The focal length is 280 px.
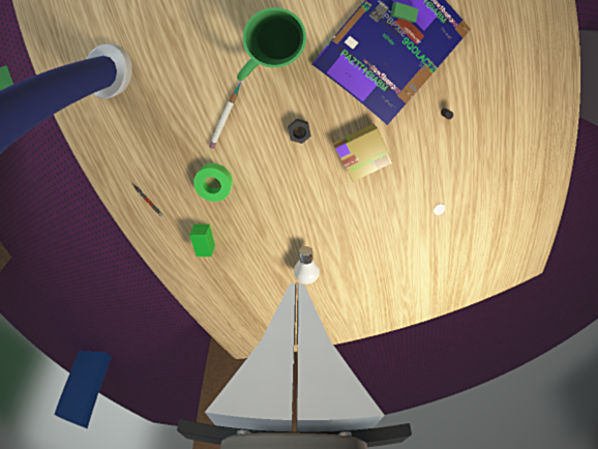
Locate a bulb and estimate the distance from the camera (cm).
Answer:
(306,266), 53.7 cm

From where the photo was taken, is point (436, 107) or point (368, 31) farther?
point (436, 107)

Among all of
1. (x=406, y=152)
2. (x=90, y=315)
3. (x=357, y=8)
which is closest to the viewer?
(x=357, y=8)

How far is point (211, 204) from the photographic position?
0.496 metres

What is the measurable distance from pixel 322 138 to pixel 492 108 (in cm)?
31.7

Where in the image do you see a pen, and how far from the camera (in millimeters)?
(225, 117), 395 millimeters

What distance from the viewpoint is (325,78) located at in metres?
0.372

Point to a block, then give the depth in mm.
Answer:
[405,11], 289 mm

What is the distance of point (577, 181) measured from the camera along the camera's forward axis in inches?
47.37

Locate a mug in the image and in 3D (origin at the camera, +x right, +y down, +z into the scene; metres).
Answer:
(272, 39), at (-0.037, -0.254, 0.333)

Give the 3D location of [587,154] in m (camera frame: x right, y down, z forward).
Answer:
(1.820, -0.392, 1.087)

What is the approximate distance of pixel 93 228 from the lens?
4.324ft

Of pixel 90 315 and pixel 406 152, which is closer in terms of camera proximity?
pixel 406 152

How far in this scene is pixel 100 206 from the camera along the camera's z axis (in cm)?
123.4

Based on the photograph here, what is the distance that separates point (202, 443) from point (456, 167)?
143.2 centimetres

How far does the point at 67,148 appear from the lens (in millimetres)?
1030

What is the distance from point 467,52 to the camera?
1.103ft

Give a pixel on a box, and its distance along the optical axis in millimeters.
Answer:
[363,152], 418 millimeters

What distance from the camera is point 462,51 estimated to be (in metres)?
0.336

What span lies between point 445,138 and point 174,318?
6.372 ft

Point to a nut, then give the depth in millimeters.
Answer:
(296, 137), 416 millimeters

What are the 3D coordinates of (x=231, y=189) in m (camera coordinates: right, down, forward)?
(-0.117, -0.059, 0.480)

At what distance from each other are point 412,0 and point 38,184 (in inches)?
73.28
